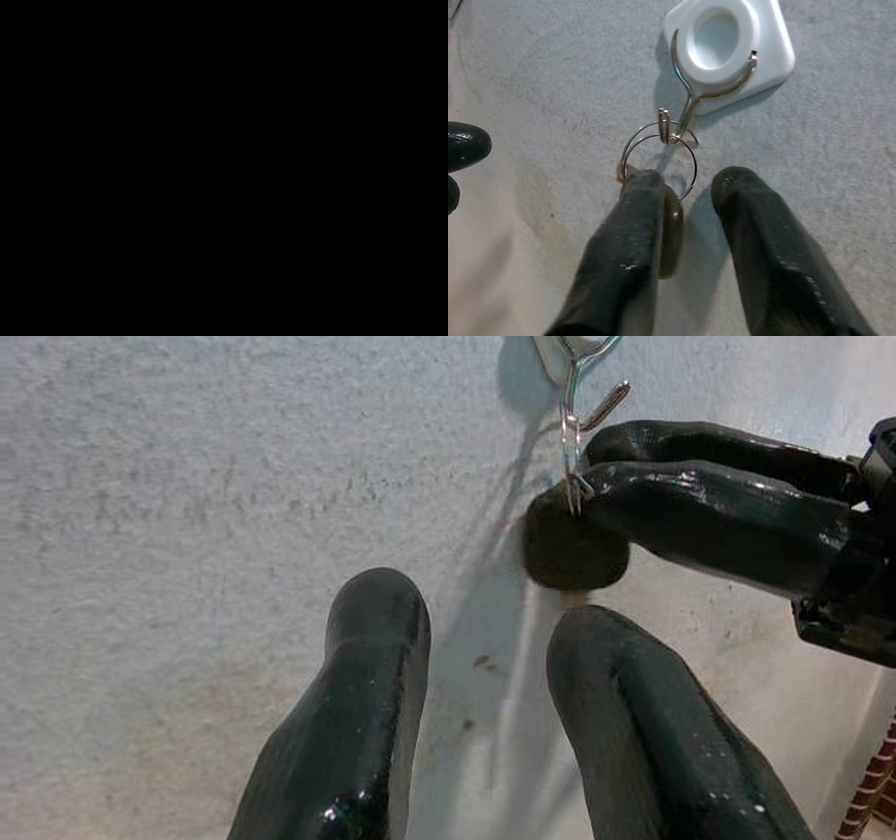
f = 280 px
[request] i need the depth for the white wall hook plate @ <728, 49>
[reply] Roughly 9.4 cm
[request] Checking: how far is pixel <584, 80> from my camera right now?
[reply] Roughly 14.4 cm
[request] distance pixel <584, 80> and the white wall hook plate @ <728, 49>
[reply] Roughly 8.2 cm
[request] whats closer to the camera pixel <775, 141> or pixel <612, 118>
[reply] Pixel <775, 141>
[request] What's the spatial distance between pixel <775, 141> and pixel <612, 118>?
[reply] Roughly 7.8 cm
